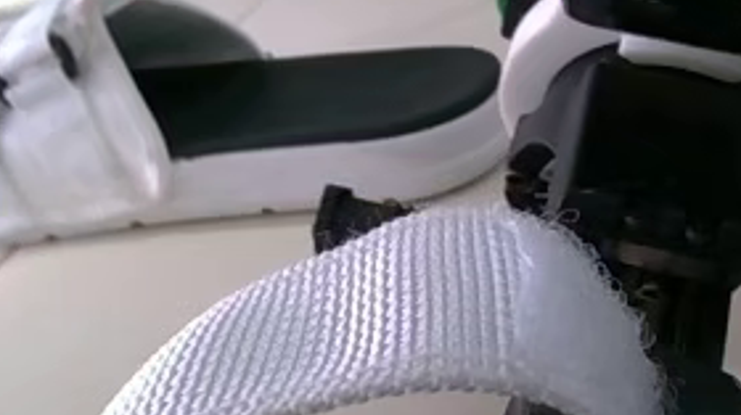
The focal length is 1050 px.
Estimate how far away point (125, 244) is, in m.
0.357
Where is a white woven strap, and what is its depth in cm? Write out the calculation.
Location: (30, 130)
Edges: (9, 22), (61, 229)
Size in the image = √((61 − 9)² + (229 − 22)²) = 213 px
Real size ≈ 7.4 cm
Distance from the camera = focal length × real size ÷ size in the image = 1050 × 7.4 ÷ 213 = 36.5 cm
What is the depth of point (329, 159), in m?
0.343
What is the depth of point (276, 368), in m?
0.072
